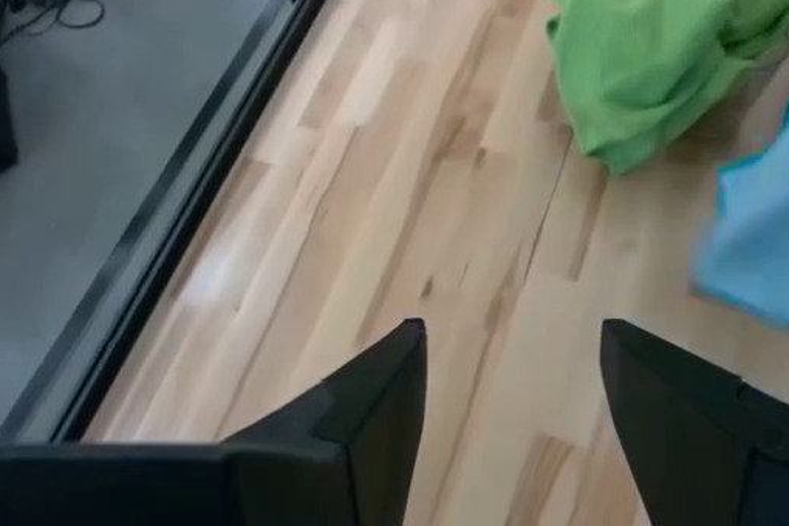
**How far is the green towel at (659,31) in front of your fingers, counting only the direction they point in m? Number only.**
0.290

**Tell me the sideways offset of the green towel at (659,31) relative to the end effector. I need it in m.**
right: 0.124

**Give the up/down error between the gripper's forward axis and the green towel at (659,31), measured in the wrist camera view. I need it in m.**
up: 0.082

